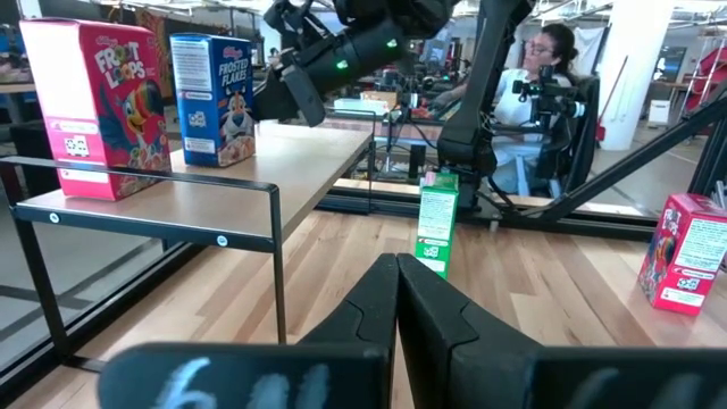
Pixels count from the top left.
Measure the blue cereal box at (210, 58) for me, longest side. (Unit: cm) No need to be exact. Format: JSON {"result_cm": 12}
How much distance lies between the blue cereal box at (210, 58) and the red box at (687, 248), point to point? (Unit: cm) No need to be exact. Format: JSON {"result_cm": 53}
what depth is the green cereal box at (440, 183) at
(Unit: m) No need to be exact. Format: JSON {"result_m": 0.45}
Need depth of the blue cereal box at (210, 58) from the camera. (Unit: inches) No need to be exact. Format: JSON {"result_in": 13}
